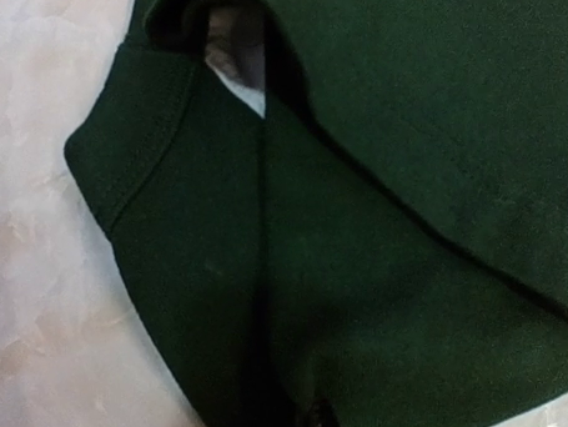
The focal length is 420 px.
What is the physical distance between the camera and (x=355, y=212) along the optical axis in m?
0.108

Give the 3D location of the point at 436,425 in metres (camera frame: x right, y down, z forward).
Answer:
(0.040, 0.057, 0.100)

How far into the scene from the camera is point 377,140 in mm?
109

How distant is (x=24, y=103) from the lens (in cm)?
11.2

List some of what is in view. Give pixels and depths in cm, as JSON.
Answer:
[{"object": "green sleeve", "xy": [432, 190], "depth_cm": 10.7}]

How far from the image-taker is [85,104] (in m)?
0.113

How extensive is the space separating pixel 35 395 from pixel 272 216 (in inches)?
3.36

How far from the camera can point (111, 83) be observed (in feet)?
0.368

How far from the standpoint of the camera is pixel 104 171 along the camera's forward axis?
107 mm

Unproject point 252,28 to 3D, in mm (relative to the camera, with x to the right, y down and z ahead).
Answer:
(-9, -54, 115)

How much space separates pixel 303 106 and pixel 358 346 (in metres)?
0.063

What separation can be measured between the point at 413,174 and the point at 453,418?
0.068 metres

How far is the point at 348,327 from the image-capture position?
101 millimetres

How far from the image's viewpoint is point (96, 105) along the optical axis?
0.366ft

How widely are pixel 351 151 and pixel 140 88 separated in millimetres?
61
